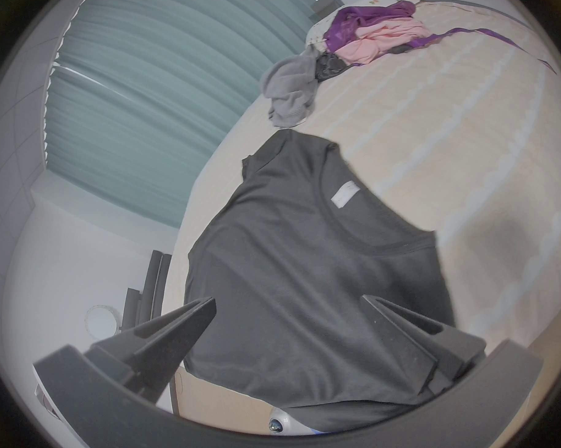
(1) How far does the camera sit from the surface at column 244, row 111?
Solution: The surface at column 244, row 111 has a depth from the camera of 50.4 inches.
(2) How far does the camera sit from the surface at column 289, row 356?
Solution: The surface at column 289, row 356 has a depth from the camera of 5.7 inches.
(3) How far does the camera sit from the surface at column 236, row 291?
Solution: The surface at column 236, row 291 has a depth from the camera of 10.3 inches.
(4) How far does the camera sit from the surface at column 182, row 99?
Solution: The surface at column 182, row 99 has a depth from the camera of 41.8 inches.
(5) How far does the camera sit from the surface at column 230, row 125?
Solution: The surface at column 230, row 125 has a depth from the camera of 53.6 inches.
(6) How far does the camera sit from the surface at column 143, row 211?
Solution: The surface at column 143, row 211 has a depth from the camera of 76.1 inches.
